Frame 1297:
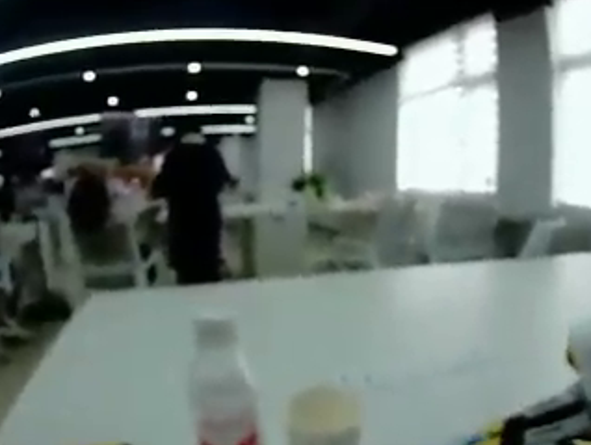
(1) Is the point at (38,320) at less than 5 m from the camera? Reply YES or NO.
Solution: YES
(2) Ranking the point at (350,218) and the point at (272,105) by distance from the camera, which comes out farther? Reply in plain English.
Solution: Of the point at (350,218) and the point at (272,105), the one sitting further away is the point at (272,105).
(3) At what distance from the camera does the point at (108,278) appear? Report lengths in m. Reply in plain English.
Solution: In this image, the depth of the point at (108,278) is roughly 2.17 m.
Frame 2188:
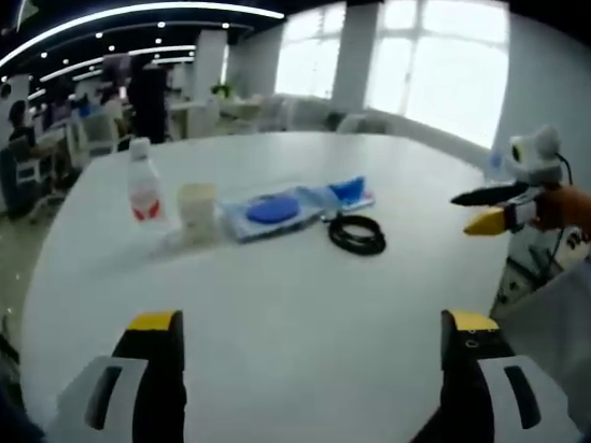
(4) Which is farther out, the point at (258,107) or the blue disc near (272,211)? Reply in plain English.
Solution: In this photo, of the point at (258,107) and the blue disc near (272,211), the more distant one is the point at (258,107).
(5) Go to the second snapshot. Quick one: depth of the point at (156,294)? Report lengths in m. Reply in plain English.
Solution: The estimated depth of the point at (156,294) from the camera is 0.25 m.
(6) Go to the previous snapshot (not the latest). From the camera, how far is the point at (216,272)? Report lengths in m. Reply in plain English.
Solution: Looking through the camera, the point at (216,272) is about 2.68 m away.
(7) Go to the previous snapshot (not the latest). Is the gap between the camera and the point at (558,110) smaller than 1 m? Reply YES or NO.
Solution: NO
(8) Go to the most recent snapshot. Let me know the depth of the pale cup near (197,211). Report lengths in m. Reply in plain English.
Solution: By my estimate, the pale cup near (197,211) is 0.33 m from the camera.
